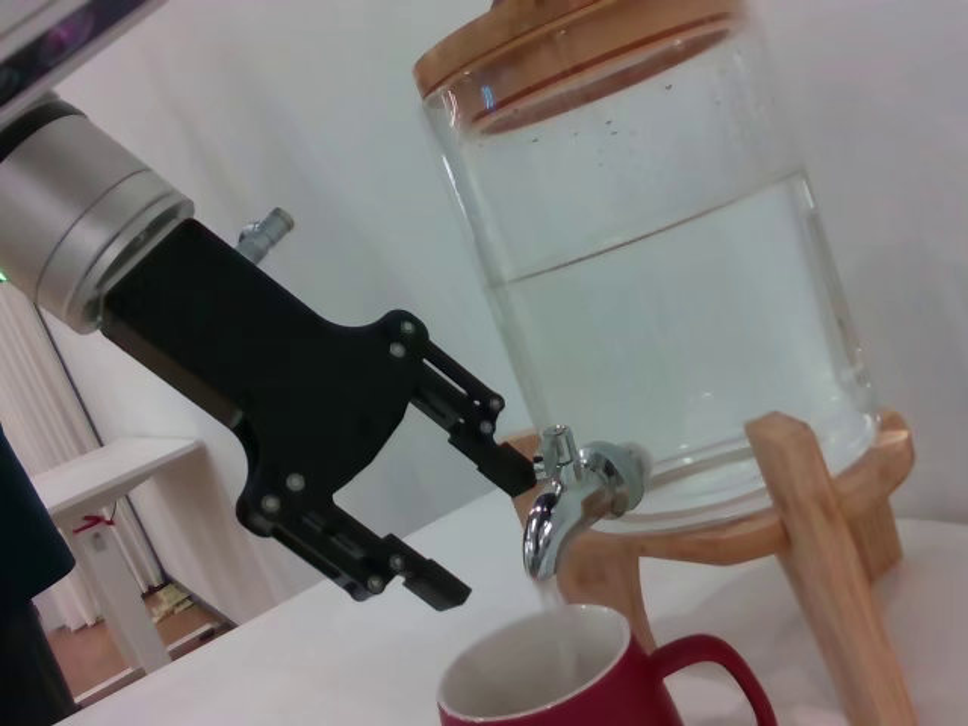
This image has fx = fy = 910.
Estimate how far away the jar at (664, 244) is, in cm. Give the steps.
Physical span ≈ 14.2 cm
Opposite edges: (494, 301), (811, 196)
Span in pixels = √((811 - 494)² + (301 - 196)²) = 334 px
Depth = focal length · physical span / span in pixels = 910 · 14.2 / 334 = 38.7 cm
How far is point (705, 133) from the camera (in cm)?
36.6
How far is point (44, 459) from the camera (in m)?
2.90
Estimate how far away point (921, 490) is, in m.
0.56
